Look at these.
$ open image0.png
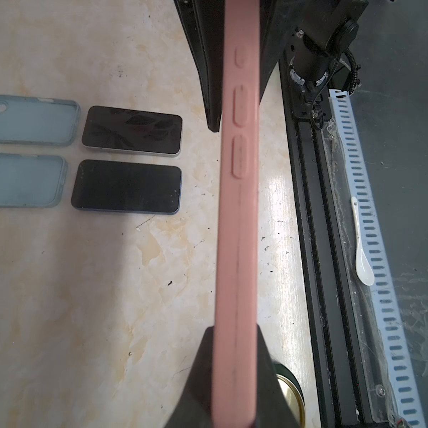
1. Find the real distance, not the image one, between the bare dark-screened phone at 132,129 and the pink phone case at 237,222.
About 37.1 cm
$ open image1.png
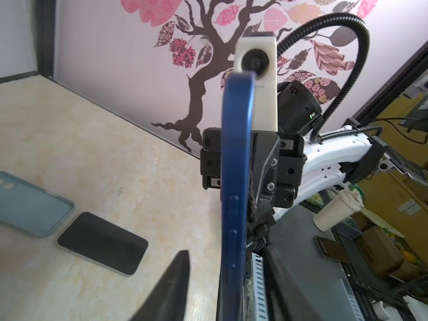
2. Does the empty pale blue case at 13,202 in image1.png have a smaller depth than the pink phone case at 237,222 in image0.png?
No
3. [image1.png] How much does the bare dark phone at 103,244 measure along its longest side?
About 14.7 cm
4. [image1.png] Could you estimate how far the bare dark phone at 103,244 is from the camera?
About 35.8 cm
